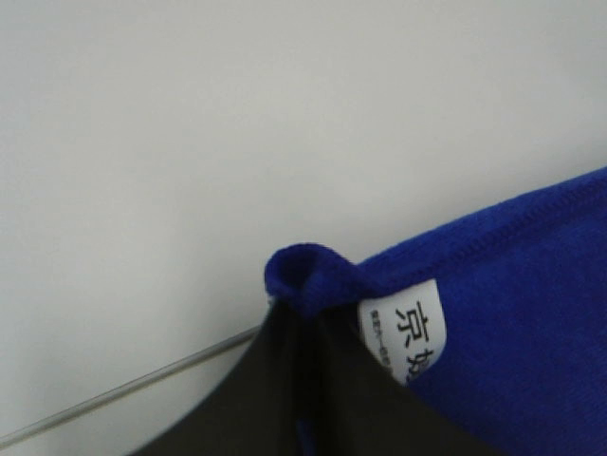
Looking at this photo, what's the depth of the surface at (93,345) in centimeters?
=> 17.8
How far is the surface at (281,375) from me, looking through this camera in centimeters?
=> 8.1
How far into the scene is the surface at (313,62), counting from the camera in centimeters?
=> 26.8
